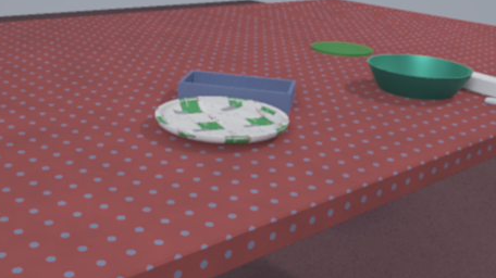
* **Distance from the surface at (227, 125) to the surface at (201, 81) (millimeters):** 145
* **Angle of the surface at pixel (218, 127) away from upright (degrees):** 90
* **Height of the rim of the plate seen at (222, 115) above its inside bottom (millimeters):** 10
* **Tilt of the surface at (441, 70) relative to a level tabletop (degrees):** 61
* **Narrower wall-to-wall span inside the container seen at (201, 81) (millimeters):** 55
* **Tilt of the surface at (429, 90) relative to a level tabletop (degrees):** 60
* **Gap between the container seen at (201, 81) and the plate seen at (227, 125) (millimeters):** 7
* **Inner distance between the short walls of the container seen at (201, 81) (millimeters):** 120
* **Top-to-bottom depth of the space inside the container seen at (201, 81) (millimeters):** 19
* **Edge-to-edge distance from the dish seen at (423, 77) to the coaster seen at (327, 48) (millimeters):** 132
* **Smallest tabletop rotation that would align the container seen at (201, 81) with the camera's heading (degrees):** 83
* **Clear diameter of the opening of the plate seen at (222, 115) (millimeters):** 126
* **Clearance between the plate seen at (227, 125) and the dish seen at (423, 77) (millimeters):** 191
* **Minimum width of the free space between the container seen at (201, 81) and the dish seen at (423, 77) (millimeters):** 118
